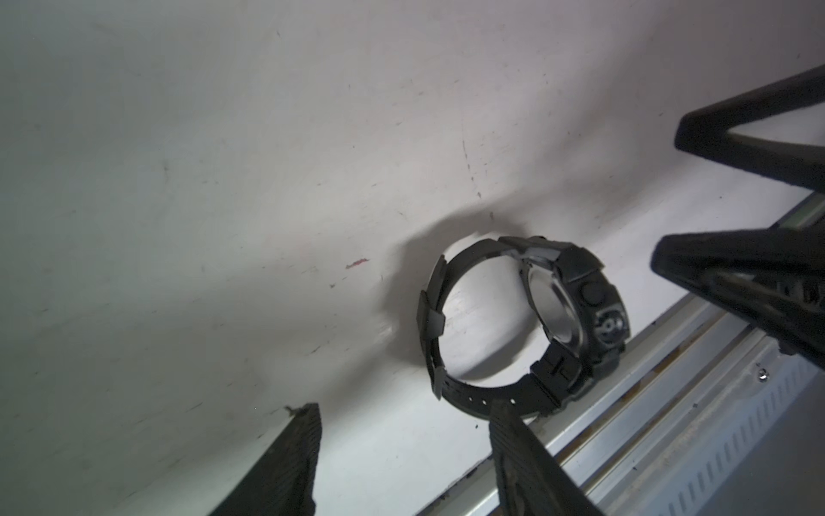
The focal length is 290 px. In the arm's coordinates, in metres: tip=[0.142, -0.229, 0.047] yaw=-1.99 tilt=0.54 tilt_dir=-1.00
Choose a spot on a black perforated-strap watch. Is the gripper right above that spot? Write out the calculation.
Black perforated-strap watch: pixel (560, 269)
Spot straight below the gripper: (382, 372)
Gap right in the picture ≈ 0.059 m
Gap up in the picture ≈ 0.045 m
Picture right, in the arm's axes = (cos(yaw), sin(yaw)) = (cos(-1.99), sin(-1.99)) = (-0.407, -0.913)
Picture up, in the arm's axes = (-sin(yaw), cos(yaw)) = (0.913, -0.407)
Move = gap right × picture right + gap up × picture up = 0.059 × (-0.407, -0.913) + 0.045 × (0.913, -0.407) = (0.017, -0.072) m
New position = tip + move = (0.142, -0.229) + (0.017, -0.072) = (0.159, -0.301) m
Distance to move = √(0.017² + (-0.072)²) = 0.074 m
Lined up (within 0.02 m)? 0.074 ≥ 0.02, so no
